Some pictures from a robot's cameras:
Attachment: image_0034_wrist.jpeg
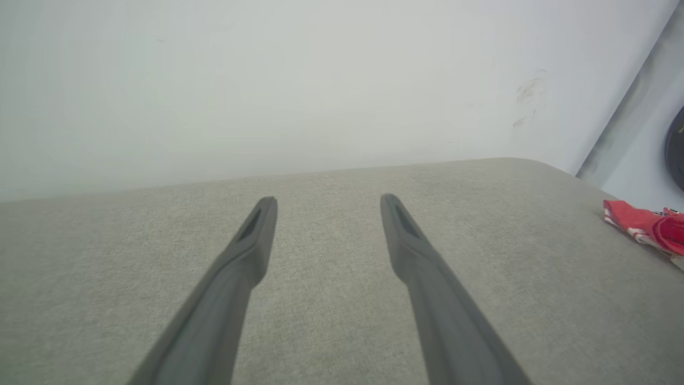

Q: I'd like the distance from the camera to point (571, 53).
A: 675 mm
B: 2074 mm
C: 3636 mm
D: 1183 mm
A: A
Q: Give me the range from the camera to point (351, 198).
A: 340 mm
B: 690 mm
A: A
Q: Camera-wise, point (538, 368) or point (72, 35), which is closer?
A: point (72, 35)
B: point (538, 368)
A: B
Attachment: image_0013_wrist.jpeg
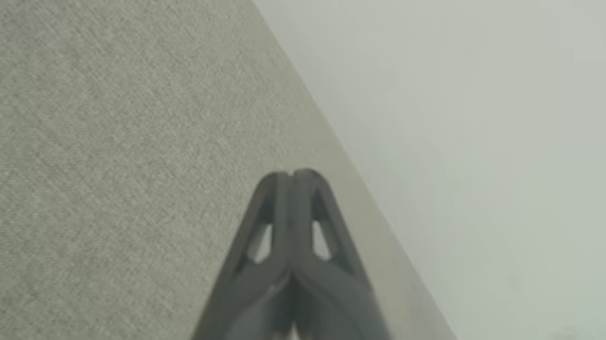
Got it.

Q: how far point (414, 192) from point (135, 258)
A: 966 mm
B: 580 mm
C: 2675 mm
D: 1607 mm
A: B
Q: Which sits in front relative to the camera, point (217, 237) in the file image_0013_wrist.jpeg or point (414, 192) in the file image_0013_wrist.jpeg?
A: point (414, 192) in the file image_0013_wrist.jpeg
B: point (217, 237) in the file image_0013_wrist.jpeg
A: B
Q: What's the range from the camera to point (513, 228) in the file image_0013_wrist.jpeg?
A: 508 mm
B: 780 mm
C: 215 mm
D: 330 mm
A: B
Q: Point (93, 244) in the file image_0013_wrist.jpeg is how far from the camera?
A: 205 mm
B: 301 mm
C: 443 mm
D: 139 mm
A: A
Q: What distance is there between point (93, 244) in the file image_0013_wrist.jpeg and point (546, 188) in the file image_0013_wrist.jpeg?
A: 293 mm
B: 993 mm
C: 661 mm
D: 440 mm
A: C
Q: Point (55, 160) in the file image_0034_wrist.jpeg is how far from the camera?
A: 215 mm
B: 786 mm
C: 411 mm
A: C
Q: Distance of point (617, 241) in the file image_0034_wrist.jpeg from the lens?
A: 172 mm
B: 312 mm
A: B
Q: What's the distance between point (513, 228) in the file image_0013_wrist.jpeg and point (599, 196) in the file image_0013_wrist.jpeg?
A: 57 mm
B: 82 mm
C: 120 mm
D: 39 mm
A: C
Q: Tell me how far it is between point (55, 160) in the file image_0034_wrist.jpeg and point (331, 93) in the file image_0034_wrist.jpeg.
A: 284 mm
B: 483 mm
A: B
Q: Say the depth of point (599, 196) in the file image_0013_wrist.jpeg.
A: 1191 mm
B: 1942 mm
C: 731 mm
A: C
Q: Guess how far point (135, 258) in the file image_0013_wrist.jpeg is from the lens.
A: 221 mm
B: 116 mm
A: A
